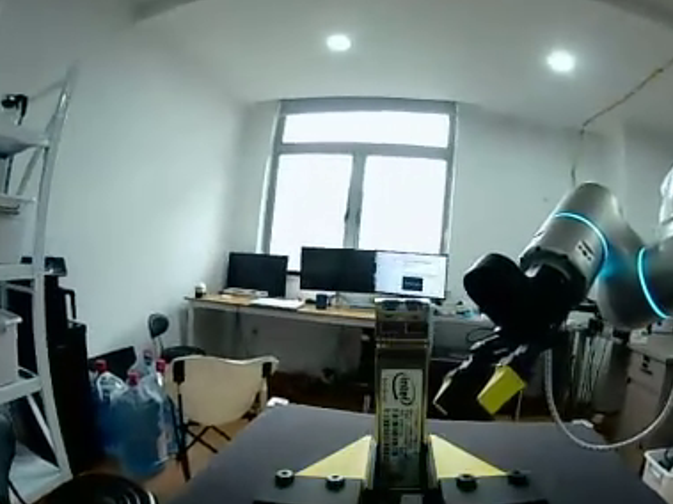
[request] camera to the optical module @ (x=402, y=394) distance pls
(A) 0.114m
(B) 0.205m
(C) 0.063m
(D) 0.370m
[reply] (A)
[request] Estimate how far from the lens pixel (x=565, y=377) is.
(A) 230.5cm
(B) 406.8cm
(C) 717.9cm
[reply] (A)
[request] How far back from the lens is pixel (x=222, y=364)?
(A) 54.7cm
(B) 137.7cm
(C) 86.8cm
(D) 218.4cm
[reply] (B)
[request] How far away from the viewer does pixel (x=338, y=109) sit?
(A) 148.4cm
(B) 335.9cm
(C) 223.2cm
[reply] (B)
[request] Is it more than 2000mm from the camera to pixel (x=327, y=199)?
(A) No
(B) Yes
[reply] (B)
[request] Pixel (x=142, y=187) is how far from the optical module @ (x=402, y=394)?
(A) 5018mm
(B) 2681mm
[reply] (B)
